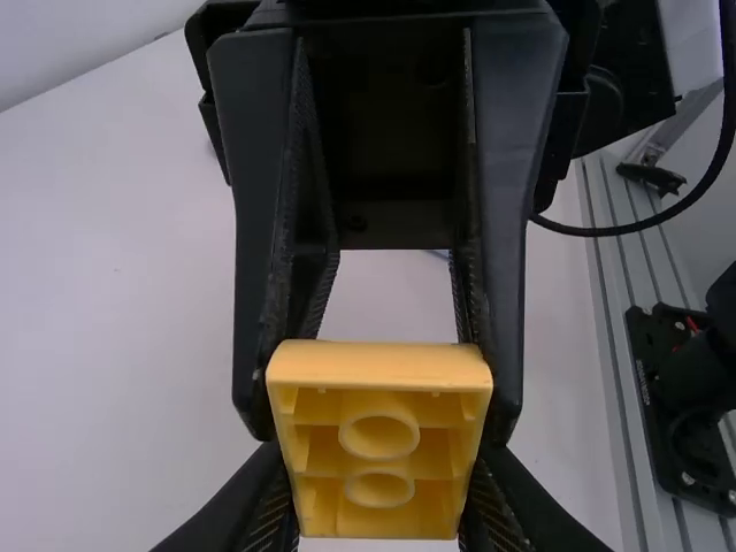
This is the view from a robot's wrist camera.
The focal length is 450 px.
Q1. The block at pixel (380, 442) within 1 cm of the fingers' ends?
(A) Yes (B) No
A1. B

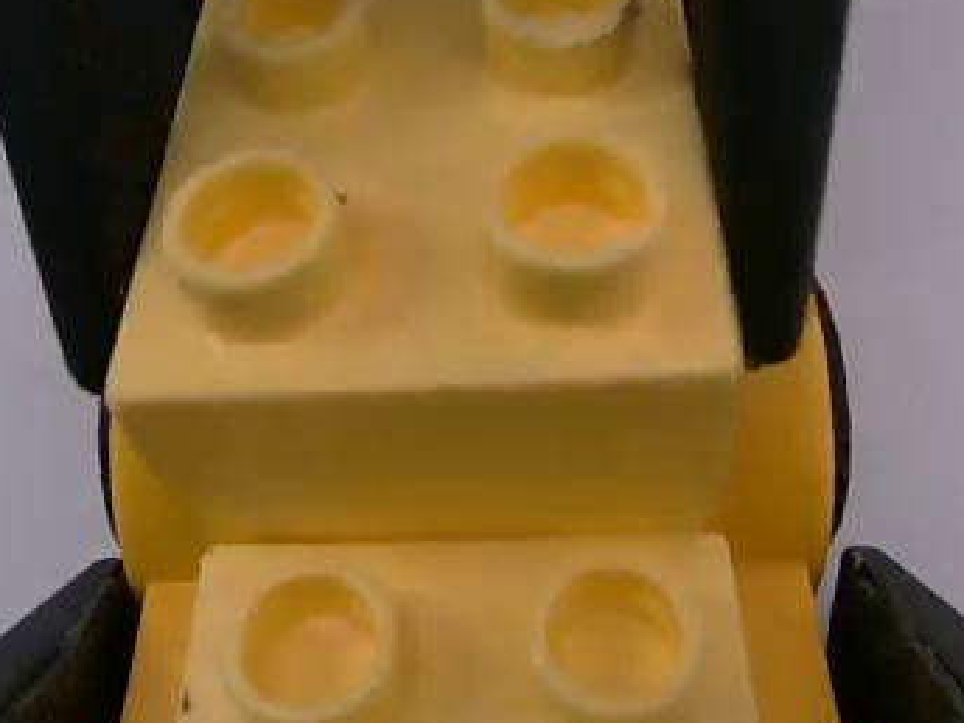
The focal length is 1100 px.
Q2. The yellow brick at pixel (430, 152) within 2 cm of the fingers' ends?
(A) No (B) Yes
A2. A

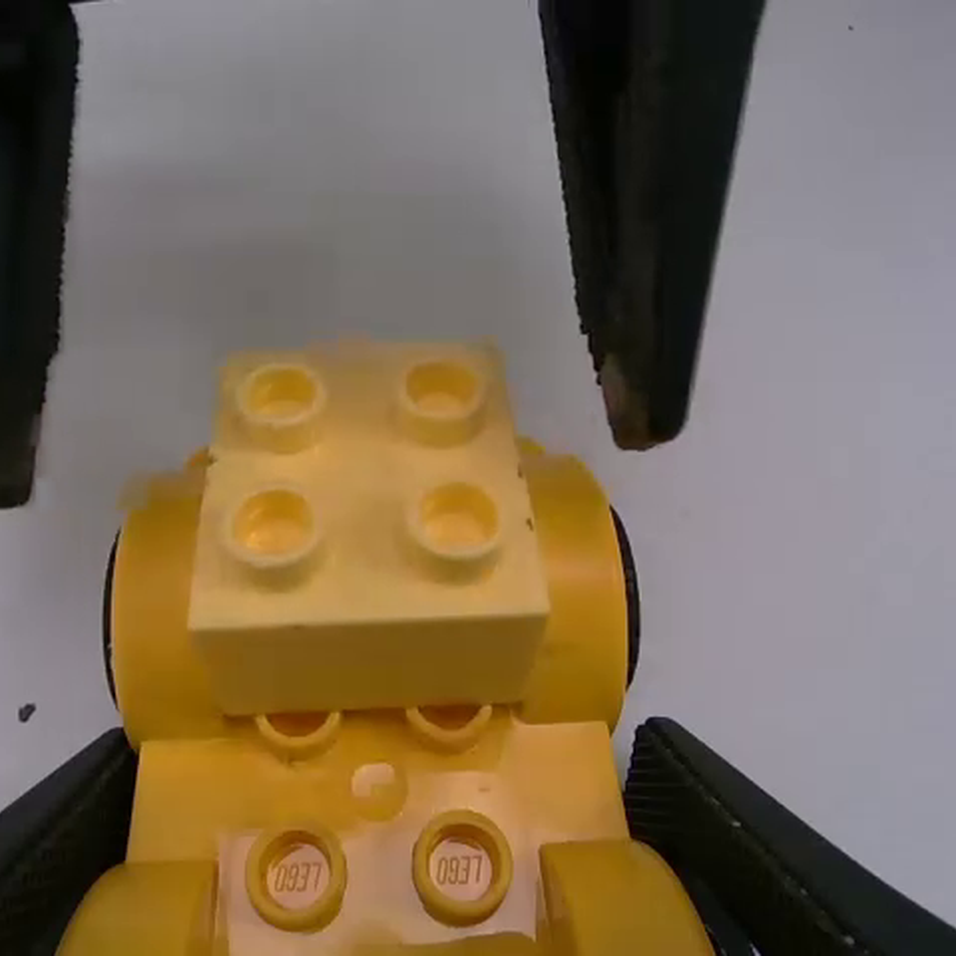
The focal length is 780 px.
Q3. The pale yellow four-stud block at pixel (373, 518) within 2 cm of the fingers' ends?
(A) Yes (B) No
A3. B

